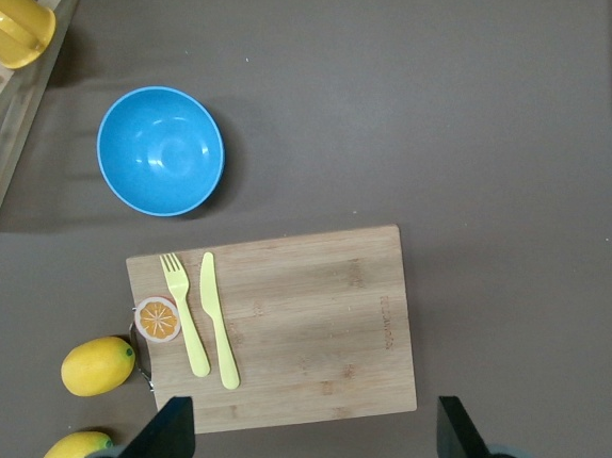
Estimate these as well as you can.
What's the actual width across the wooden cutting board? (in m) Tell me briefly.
It measures about 0.324 m.

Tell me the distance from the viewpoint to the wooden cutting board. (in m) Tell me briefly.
I'd say 0.502 m.

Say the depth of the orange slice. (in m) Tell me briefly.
0.503 m, roughly.

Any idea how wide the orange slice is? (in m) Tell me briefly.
Around 0.052 m across.

